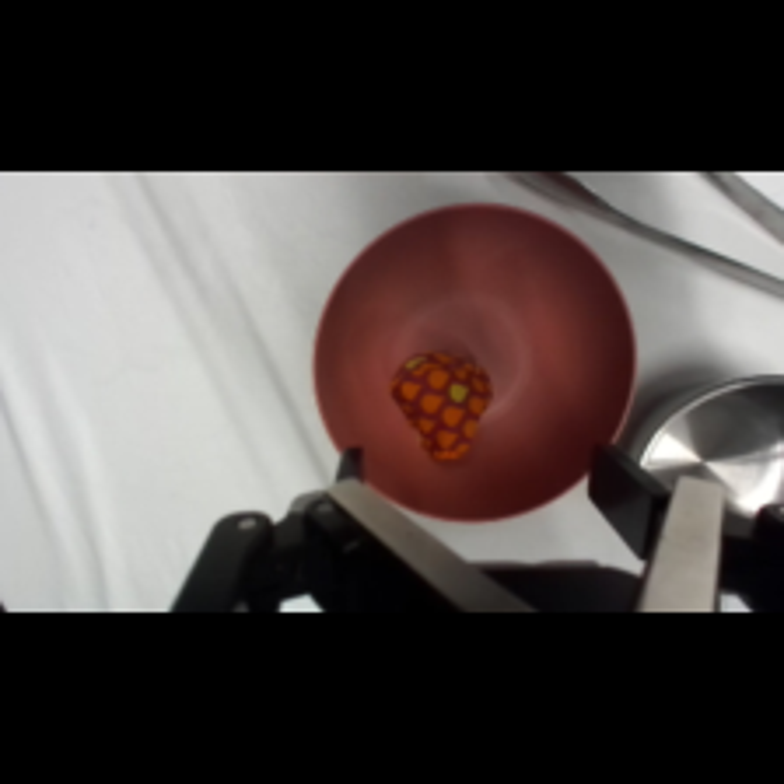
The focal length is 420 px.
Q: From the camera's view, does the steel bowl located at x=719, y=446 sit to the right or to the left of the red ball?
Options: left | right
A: right
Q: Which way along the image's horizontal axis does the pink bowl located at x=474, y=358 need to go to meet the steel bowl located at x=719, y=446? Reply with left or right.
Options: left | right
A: right
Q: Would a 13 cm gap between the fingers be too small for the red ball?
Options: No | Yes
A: No
